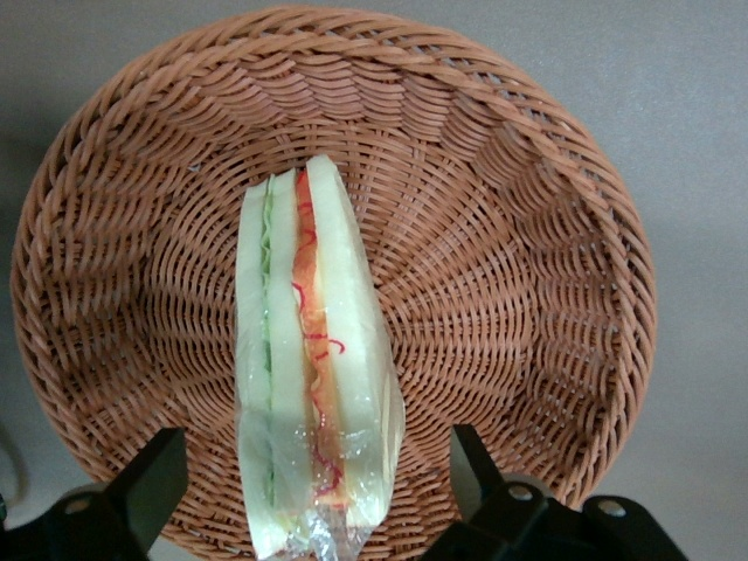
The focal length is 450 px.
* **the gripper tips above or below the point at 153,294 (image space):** Below.
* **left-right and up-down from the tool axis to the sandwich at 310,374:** Left: 0.011 meters; up: 0.023 meters.
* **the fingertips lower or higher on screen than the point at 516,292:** Lower.
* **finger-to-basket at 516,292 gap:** 0.122 meters.
